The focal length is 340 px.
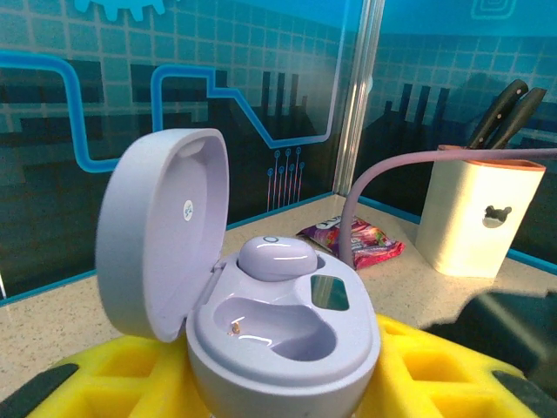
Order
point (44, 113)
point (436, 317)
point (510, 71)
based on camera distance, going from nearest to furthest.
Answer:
point (44, 113) → point (436, 317) → point (510, 71)

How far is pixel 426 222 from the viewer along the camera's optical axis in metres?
0.632

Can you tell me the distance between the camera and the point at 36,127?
0.419 metres

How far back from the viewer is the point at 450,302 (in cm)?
51.3

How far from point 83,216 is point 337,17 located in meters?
0.657

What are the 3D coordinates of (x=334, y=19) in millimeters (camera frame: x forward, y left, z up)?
(748, -125, 420)

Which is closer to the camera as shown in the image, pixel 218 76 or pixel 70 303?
pixel 70 303

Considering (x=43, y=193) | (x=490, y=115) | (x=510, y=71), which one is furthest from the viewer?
(x=510, y=71)

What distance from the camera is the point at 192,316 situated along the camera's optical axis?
2.72 inches

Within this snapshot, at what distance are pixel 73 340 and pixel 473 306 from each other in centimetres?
41.0

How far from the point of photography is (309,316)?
0.233 feet

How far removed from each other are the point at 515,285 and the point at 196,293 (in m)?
0.664

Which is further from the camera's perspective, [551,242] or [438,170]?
[551,242]

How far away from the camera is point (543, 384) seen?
0.372 feet

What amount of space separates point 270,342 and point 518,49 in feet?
2.648

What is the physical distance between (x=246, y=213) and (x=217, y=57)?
12.81 inches

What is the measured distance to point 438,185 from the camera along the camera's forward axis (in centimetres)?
59.5

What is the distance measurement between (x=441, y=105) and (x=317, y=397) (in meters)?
0.834

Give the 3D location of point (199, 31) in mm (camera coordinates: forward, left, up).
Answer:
(534, 125, 280)

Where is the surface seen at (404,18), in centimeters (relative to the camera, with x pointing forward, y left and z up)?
(76.8, -28.8, 43.4)

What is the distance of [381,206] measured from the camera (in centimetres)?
90.8

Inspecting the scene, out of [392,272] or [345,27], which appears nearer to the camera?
[392,272]

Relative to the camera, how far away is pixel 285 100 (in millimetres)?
724
